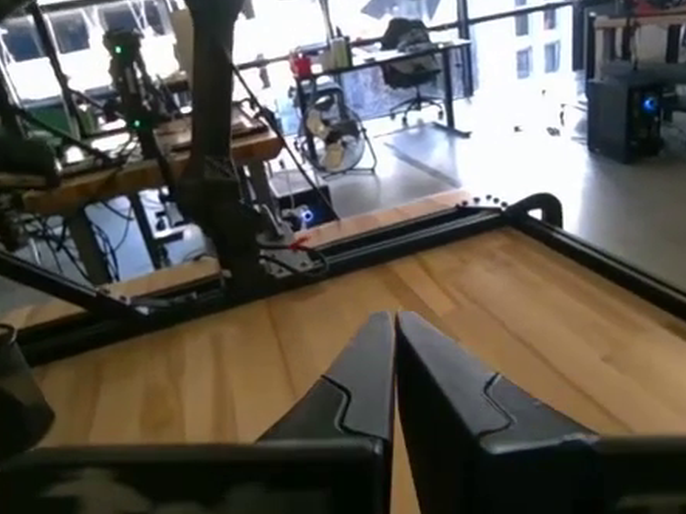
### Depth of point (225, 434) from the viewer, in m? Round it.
Depth: 0.43 metres.

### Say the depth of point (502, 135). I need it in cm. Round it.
Roughly 420 centimetres from the viewpoint.

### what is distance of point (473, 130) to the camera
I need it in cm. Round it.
It's about 443 centimetres away.

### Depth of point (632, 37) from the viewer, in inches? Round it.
Depth: 133 inches.

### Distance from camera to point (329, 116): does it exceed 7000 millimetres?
no

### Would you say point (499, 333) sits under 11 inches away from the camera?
no

